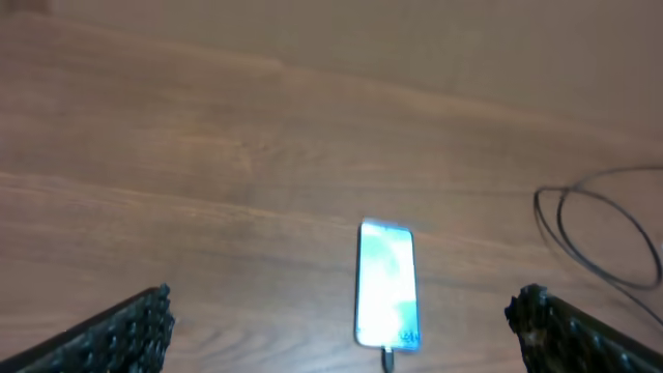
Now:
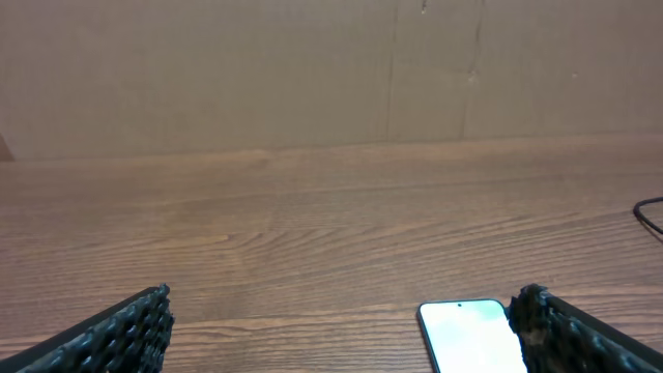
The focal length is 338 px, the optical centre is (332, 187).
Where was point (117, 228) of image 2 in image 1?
[156, 114]
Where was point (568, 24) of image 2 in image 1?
[572, 19]
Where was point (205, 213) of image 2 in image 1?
[225, 117]
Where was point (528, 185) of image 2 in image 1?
[476, 154]
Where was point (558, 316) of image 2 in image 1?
on the gripper
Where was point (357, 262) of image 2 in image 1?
[331, 185]
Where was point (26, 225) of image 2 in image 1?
[81, 93]
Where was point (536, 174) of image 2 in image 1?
[487, 145]
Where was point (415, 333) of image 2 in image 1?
[354, 240]
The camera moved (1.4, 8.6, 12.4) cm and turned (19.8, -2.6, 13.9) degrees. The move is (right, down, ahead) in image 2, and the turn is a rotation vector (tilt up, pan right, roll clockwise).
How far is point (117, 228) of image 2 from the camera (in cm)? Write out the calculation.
Match in image 1: (156, 114)
Lens distortion: small
Corrected for the turn = (156, 114) rotated by (-19.8, 2.6, -13.9) degrees = (176, 273)
Shift in x = 176 - 117 = 59 px
Pixels from centre = 176 - 332 = -156 px
Depth = (focal length × move right - pixels from centre × move ahead) / shift = (338 × 1.4 - (-156) × 12.4) / 59 = (473.2 - (-1934.4)) / 59 = 2407.6 / 59 = 40.8 cm
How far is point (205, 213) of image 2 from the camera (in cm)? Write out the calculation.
Match in image 1: (225, 117)
Lens distortion: small
Corrected for the turn = (225, 117) rotated by (-19.8, 2.6, -13.9) degrees = (242, 260)
Shift in y = 260 - 213 = 47 px
Pixels from centre = 260 - 187 = 73 px
Depth = (focal length × move down - pixels from centre × move ahead) / shift = (338 × 8.6 - 73 × 12.4) / 47 = (2906.8 - 905.2) / 47 = 2001.6 / 47 = 42.6 cm
